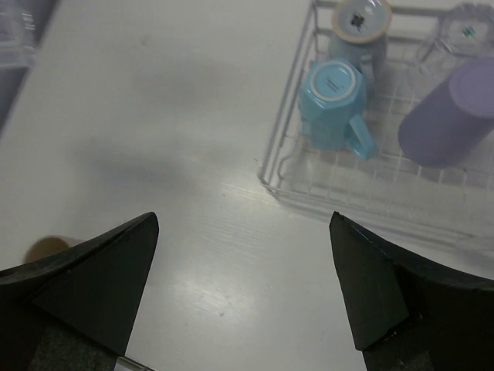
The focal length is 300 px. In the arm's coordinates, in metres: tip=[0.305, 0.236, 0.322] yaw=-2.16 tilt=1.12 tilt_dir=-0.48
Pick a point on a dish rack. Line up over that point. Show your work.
Dish rack: pixel (400, 199)
Going straight down, the gripper lands at: (299, 243)
Offset right in the picture ≈ 0.145 m
Offset up in the picture ≈ 0.060 m
Picture right, in the arm's axes = (cos(yaw), sin(yaw)) = (cos(-2.16), sin(-2.16)) = (-0.556, -0.831)
Picture up, in the arm's axes = (-sin(yaw), cos(yaw)) = (0.831, -0.556)
Move = offset right * picture right + offset up * picture up = 0.145 * (-0.556, -0.831) + 0.060 * (0.831, -0.556) = (-0.031, -0.154) m
New position = tip + move = (0.305, 0.236) + (-0.031, -0.154) = (0.274, 0.082) m
Distance to move = sqrt((-0.031)^2 + (-0.154)^2) = 0.157 m
Lined up already (within 0.02 m)? 0.157 >= 0.02, so no
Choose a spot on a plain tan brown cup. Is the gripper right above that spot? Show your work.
Plain tan brown cup: pixel (50, 245)
Going straight down, the gripper lands at: (299, 243)
Offset right in the picture ≈ -0.323 m
Offset up in the picture ≈ -0.006 m
Picture right, in the arm's axes = (cos(yaw), sin(yaw)) = (cos(-2.16), sin(-2.16)) = (-0.556, -0.831)
Picture up, in the arm's axes = (-sin(yaw), cos(yaw)) = (0.831, -0.556)
Move = offset right * picture right + offset up * picture up = -0.323 * (-0.556, -0.831) + (-0.006) * (0.831, -0.556) = (0.175, 0.272) m
New position = tip + move = (0.305, 0.236) + (0.175, 0.272) = (0.480, 0.508) m
Distance to move = sqrt(0.175^2 + 0.272^2) = 0.323 m
Lined up (within 0.02 m)? 0.323 >= 0.02, so no
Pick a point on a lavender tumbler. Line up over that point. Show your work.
Lavender tumbler: pixel (438, 134)
Going straight down, the gripper lands at: (299, 243)
Offset right in the picture ≈ 0.162 m
Offset up in the picture ≈ 0.107 m
Picture right, in the arm's axes = (cos(yaw), sin(yaw)) = (cos(-2.16), sin(-2.16)) = (-0.556, -0.831)
Picture up, in the arm's axes = (-sin(yaw), cos(yaw)) = (0.831, -0.556)
Move = offset right * picture right + offset up * picture up = 0.162 * (-0.556, -0.831) + 0.107 * (0.831, -0.556) = (-0.001, -0.194) m
New position = tip + move = (0.305, 0.236) + (-0.001, -0.194) = (0.304, 0.042) m
Distance to move = sqrt((-0.001)^2 + (-0.194)^2) = 0.194 m
Lined up already (within 0.02 m)? 0.194 >= 0.02, so no
